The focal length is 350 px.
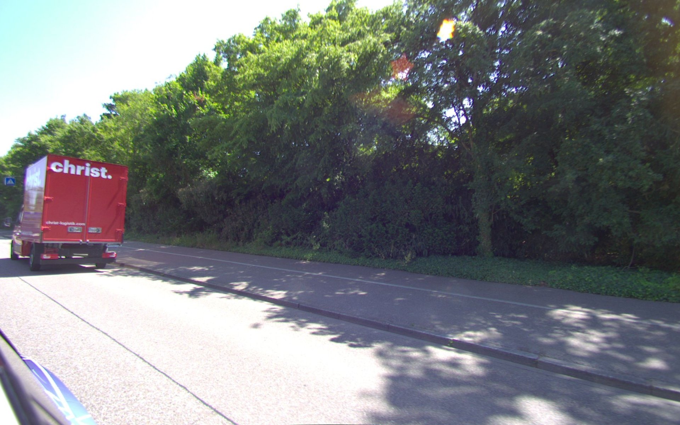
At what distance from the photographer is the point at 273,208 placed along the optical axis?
61.4 feet

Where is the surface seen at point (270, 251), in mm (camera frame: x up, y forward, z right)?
(-1683, 14986, -2749)

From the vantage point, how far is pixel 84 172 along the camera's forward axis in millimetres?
10177

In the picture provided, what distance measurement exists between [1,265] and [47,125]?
3548 cm

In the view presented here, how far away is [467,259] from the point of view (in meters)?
10.8

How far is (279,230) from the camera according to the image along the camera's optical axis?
15.3 metres

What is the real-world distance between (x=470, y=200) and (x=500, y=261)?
254cm

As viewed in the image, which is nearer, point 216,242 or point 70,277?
point 70,277

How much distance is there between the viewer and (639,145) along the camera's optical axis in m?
7.28

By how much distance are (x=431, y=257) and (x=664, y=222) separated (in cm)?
540

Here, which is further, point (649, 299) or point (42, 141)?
point (42, 141)

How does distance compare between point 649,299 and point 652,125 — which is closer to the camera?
point 649,299

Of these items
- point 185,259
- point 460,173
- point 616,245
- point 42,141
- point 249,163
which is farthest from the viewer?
point 42,141

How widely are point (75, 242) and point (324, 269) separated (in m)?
7.23

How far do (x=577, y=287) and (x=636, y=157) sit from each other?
9.48ft

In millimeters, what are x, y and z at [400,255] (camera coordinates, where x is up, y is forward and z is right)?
(-1291, 10740, 1988)

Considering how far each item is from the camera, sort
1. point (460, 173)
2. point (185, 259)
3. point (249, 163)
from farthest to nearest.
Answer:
point (249, 163) > point (185, 259) > point (460, 173)

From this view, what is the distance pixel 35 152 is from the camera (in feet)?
132

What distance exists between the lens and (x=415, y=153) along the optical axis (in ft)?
38.5

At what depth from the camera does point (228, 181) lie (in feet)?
68.6

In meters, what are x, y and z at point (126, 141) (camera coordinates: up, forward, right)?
(6.43, 33.66, -19.78)

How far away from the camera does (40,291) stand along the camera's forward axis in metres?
8.06

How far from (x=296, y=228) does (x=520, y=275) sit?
8593mm
